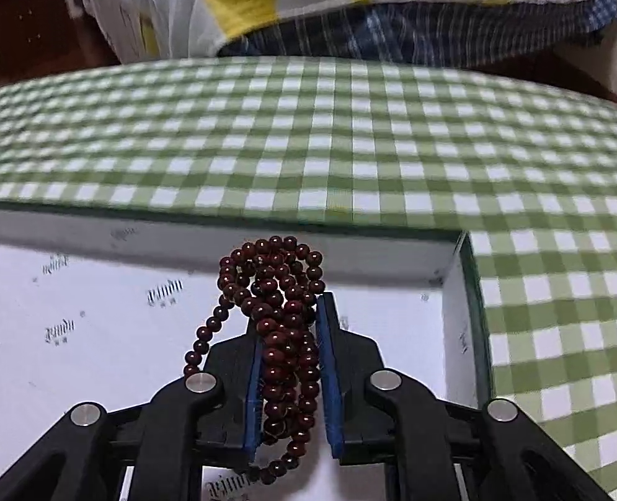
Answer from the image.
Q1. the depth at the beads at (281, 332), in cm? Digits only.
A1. 10.3

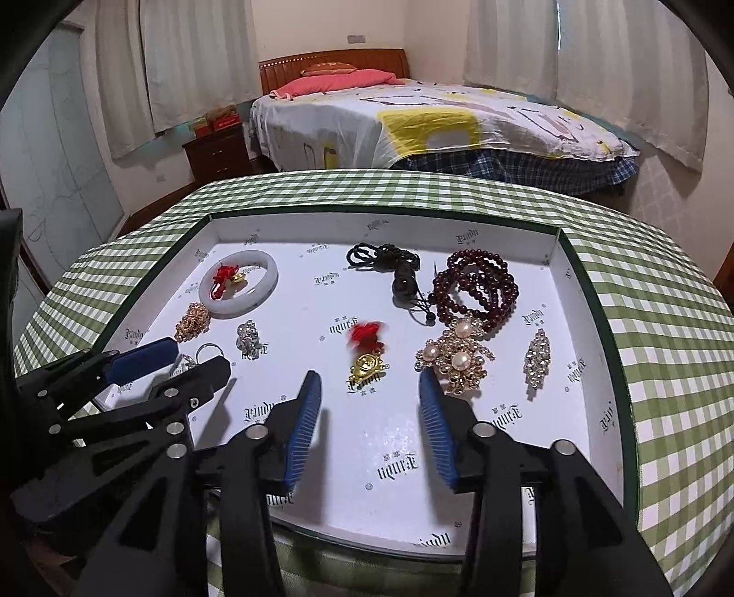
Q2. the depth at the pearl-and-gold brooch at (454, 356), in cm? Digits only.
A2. 13.3

